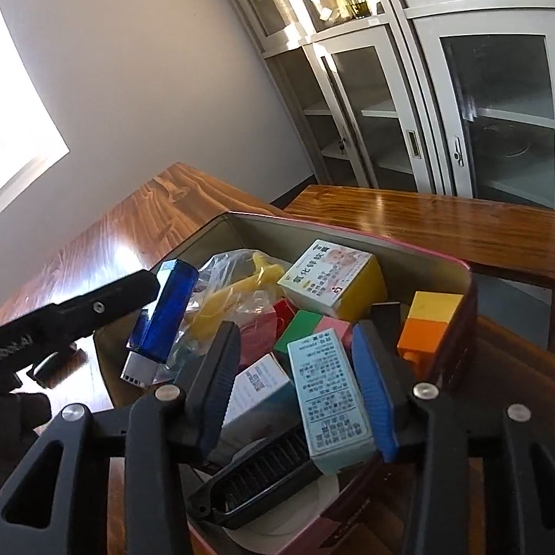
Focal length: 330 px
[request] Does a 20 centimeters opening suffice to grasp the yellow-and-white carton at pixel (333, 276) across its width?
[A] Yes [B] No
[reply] [A]
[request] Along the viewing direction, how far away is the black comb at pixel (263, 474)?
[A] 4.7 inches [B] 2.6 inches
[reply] [A]
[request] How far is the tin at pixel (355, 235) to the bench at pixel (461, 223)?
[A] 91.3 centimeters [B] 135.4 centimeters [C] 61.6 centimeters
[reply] [C]
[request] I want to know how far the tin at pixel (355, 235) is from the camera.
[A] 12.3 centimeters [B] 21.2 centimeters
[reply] [B]
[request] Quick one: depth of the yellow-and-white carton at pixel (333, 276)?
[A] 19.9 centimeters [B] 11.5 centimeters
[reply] [A]
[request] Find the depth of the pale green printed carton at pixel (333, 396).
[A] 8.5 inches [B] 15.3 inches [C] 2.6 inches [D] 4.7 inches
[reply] [D]
